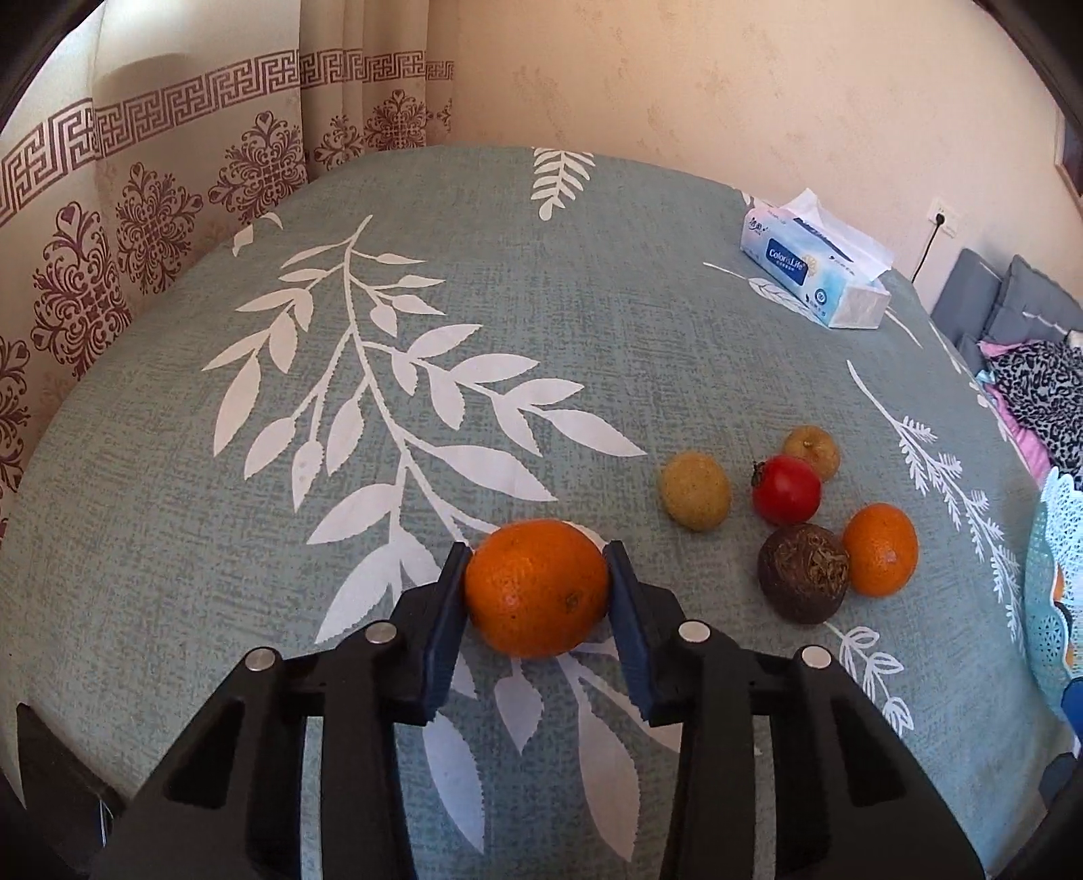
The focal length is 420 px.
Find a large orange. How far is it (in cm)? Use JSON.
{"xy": [535, 587], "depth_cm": 9.4}
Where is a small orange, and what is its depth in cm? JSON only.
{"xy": [880, 559], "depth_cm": 11.3}
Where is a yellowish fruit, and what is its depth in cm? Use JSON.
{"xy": [696, 491], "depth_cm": 13.3}
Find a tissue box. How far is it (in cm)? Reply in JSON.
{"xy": [816, 268], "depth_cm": 24.4}
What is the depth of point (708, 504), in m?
0.132
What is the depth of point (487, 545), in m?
0.104
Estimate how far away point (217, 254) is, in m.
0.222
